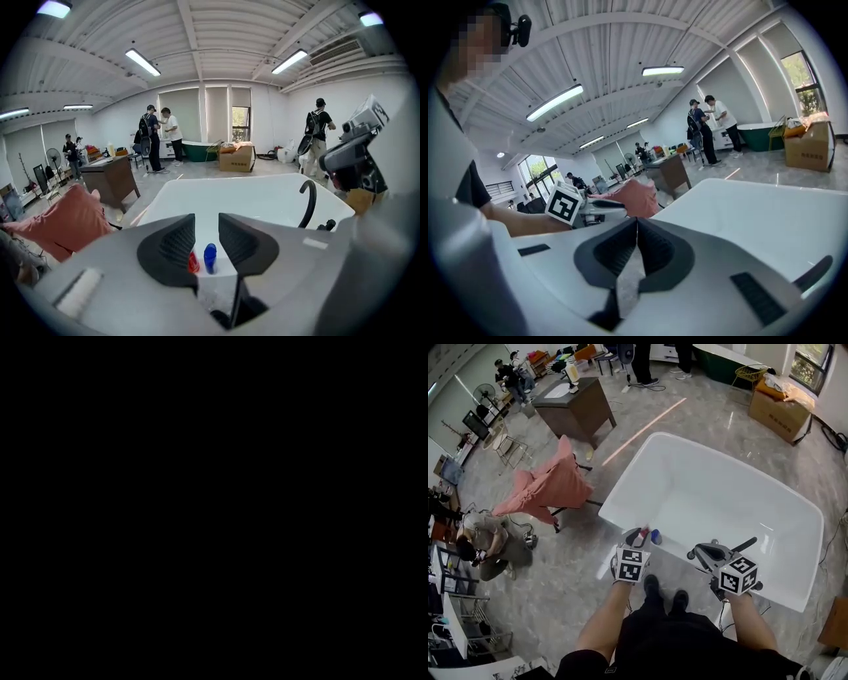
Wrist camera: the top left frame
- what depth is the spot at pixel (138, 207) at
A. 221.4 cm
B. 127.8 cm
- B.
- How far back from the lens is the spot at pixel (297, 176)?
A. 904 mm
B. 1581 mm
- A.
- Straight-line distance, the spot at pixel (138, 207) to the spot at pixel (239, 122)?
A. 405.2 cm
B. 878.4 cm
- A.
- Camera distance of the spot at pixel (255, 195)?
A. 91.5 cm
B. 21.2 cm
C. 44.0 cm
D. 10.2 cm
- A.
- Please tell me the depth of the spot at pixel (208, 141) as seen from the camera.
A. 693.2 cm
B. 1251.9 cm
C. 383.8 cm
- C.
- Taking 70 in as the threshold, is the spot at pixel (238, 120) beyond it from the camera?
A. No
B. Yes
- B.
